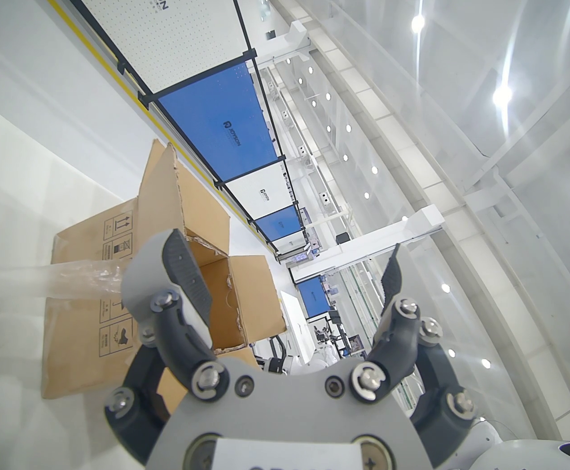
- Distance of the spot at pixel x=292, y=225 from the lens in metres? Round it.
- 5.5 m
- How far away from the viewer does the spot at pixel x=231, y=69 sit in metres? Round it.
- 2.1 m
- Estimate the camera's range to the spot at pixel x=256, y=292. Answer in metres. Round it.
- 0.6 m
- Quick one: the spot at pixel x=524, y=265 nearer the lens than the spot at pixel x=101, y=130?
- No
